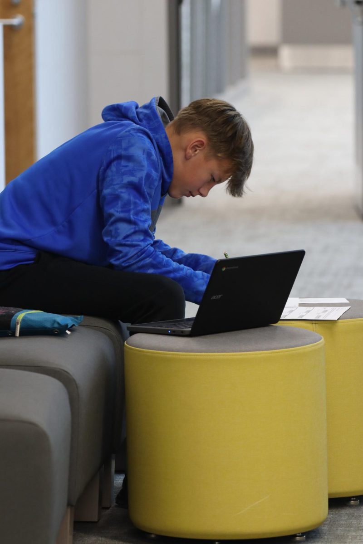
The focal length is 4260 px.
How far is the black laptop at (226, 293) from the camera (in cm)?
955.3
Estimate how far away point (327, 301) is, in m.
9.950
